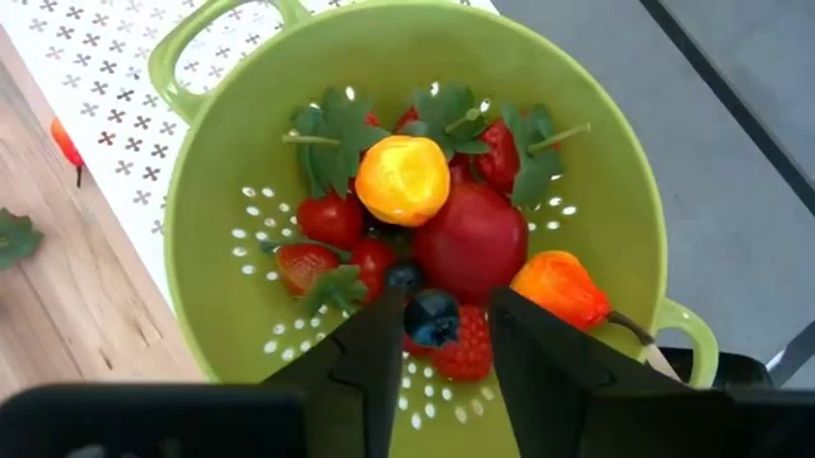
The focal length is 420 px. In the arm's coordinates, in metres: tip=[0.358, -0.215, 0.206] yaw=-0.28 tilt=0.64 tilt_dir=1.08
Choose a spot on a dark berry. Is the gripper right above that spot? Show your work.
Dark berry: at (433, 318)
Going straight down, the gripper lands at: (437, 305)
Gap right in the picture ~ -0.001 m
Gap up in the picture ~ -0.003 m
Picture right, in the arm's axes = (cos(yaw), sin(yaw)) = (cos(-0.28), sin(-0.28)) = (0.961, -0.276)
Picture up, in the arm's axes = (-sin(yaw), cos(yaw)) = (0.276, 0.961)
Move = gap right * picture right + gap up * picture up = -0.001 * (0.961, -0.276) + (-0.003) * (0.276, 0.961) = (-0.002, -0.003) m
Goal = tip + move = (0.358, -0.215) + (-0.002, -0.003) = (0.356, -0.218) m
Distance to move = sqrt((-0.002)**2 + (-0.003)**2) = 0.004 m
Lined up (within 0.02 m)? 0.004 < 0.02, so yes
